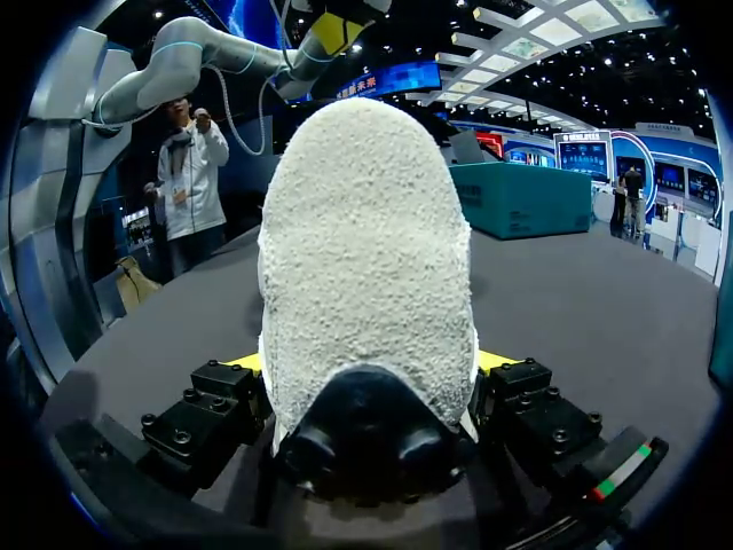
[request] i need the depth for the surface at (457, 185)
No need to be exact.
[reply] 54 centimetres
[request] What's the camera depth reading for the surface at (361, 225)? No need to be exact.
[reply] 7 centimetres
[request] Depth of the surface at (250, 187) minus depth of the surface at (393, 219)? No need to be exact.
[reply] 226 centimetres
[request] What's the distance to the surface at (257, 374) from the camera position? No need to be exact.
[reply] 8 centimetres
